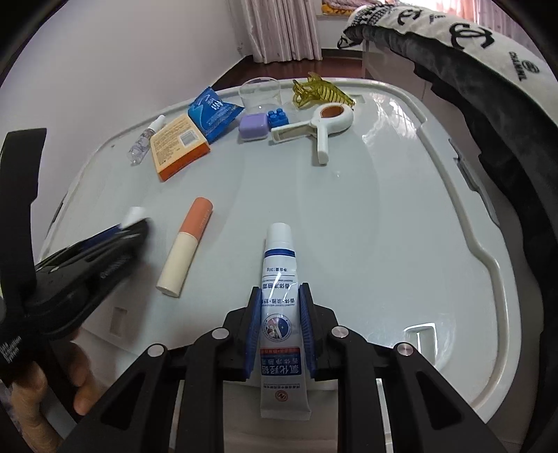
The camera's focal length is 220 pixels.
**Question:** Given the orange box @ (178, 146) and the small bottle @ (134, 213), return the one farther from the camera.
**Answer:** The orange box.

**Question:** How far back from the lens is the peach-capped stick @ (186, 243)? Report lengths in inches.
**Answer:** 5.7 inches.

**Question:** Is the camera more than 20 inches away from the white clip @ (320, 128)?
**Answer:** No.

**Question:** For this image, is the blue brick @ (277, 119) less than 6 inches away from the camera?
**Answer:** No.

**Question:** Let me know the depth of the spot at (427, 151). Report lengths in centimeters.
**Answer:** 17.0 centimeters.

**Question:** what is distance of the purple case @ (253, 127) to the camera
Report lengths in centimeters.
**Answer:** 19.7 centimeters.

